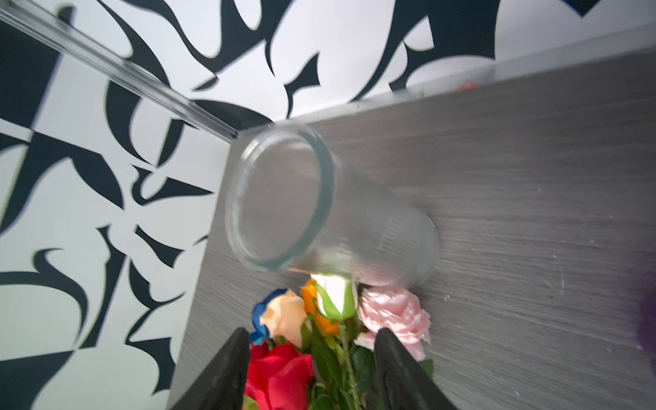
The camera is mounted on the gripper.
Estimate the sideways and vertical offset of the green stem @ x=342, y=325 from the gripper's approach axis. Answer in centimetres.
Move 3.0 centimetres to the right and 10.4 centimetres down.

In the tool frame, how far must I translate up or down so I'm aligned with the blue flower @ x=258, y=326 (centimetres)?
Go 14.2 centimetres down.

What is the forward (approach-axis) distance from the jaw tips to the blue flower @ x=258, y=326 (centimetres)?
Approximately 11.4 centimetres.

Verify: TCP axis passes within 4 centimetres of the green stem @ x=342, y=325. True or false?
False

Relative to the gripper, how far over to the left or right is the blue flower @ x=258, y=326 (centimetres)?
Looks like 5.9 centimetres to the left.

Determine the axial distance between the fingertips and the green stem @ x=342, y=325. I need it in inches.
It's 3.3 inches.

